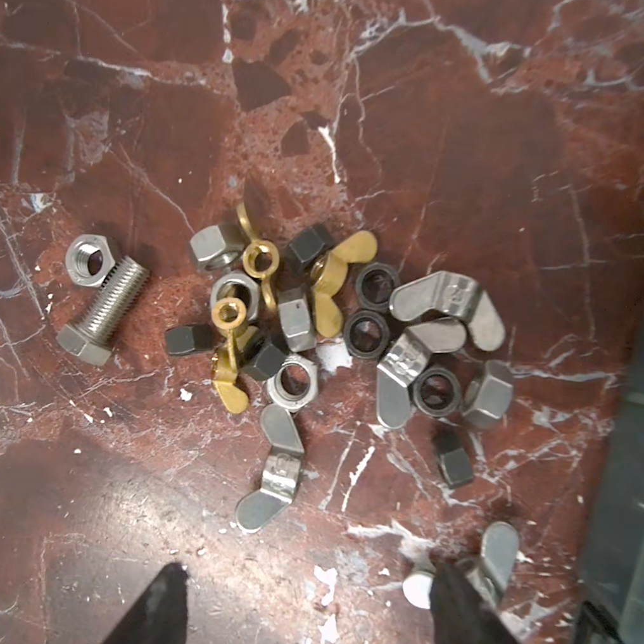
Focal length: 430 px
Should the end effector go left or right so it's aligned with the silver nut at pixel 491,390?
Right.

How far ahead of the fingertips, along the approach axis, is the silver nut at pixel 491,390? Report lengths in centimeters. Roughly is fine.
9 centimeters.

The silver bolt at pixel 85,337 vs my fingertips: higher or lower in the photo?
Higher.

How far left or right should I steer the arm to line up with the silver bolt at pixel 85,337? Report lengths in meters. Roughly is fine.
0.10 meters to the left.

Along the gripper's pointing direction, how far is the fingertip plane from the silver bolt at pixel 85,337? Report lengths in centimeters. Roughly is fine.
11 centimeters.

